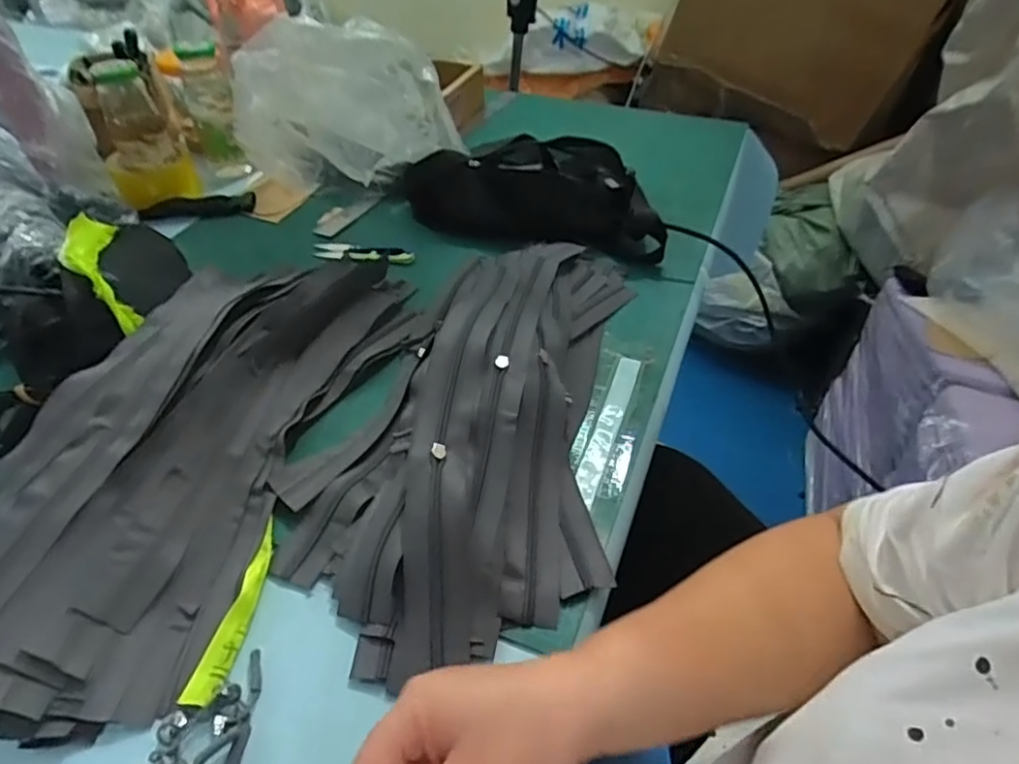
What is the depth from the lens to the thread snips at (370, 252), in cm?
70.3
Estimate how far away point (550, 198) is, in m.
0.696
